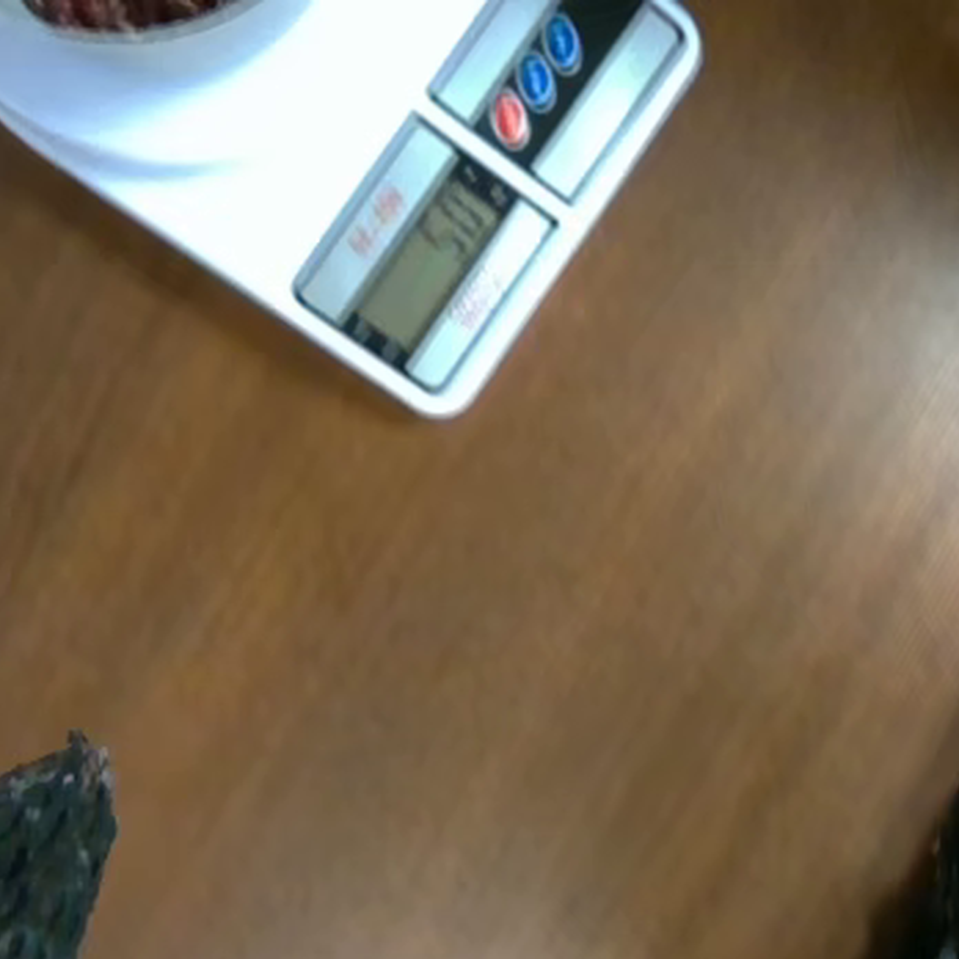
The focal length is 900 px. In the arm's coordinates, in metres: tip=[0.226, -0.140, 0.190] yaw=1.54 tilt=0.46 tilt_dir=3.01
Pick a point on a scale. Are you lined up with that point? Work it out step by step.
Scale: pixel (370, 150)
Going straight down, the gripper lands at: (505, 602)
Error right in the picture ≈ -0.042 m
Error up in the picture ≈ 0.140 m
Picture right, in the arm's axes = (cos(yaw), sin(yaw)) = (cos(1.54), sin(1.54)) = (0.031, 1.000)
Picture up, in the arm's axes = (-sin(yaw), cos(yaw)) = (-1.000, 0.031)
Move = error right × picture right + error up × picture up = -0.042 × (0.031, 1.000) + 0.140 × (-1.000, 0.031) = (-0.141, -0.038) m
Goal = tip + move = (0.226, -0.140) + (-0.141, -0.038) = (0.085, -0.178) m
Distance to move = √((-0.141)² + (-0.038)²) = 0.146 m
Lined up (within 0.02 m)? 0.146 ≥ 0.02, so no
